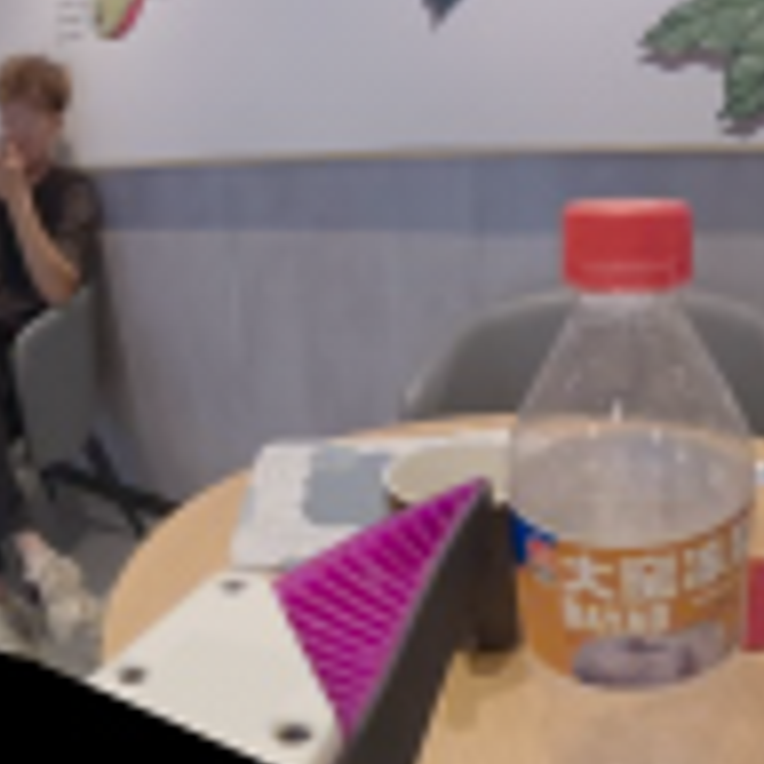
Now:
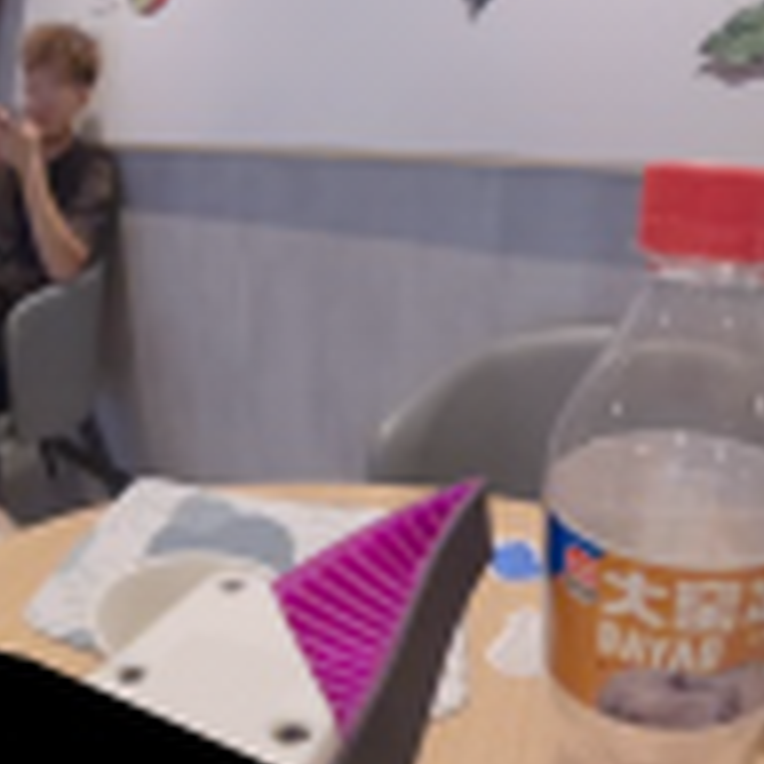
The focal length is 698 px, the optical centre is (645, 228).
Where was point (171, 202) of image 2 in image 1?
[153, 218]
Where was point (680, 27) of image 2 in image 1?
[622, 24]
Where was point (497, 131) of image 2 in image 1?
[466, 125]
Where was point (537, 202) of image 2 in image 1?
[506, 186]
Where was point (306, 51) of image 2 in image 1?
[279, 65]
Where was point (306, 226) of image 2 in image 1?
[291, 226]
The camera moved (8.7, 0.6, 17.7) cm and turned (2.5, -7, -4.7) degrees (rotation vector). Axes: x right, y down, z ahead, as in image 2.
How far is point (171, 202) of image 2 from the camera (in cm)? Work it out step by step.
Same point in image 1: (153, 218)
Lens distortion: too large to triangulate
Depth ≈ 137.1 cm
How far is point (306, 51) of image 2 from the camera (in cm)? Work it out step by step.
Same point in image 1: (279, 65)
Lens distortion: too large to triangulate
Depth ≈ 124.5 cm
